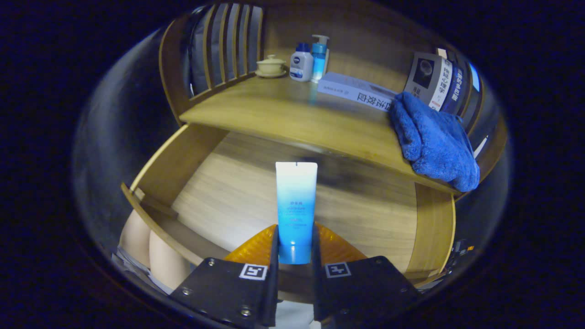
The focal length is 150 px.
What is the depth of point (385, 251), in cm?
18.0
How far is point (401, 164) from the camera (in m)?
0.155
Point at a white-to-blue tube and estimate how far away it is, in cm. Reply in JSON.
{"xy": [295, 172], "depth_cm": 12.4}
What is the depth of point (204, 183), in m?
0.231
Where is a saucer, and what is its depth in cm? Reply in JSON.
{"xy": [258, 73], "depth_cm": 31.1}
